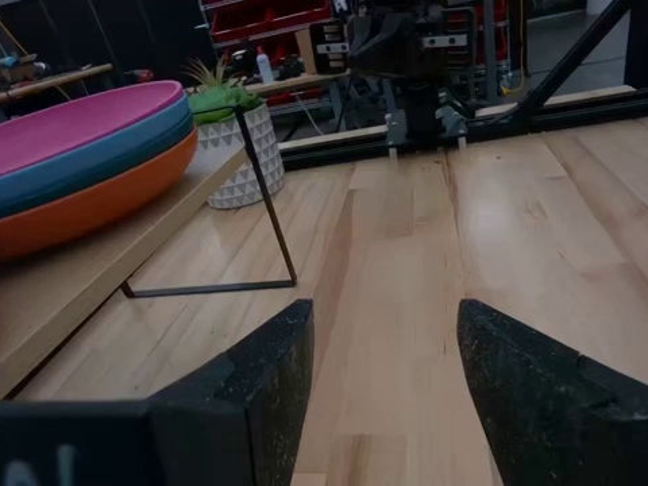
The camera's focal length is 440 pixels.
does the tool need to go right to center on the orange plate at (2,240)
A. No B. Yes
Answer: A
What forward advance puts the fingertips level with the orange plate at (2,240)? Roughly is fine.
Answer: 4 inches
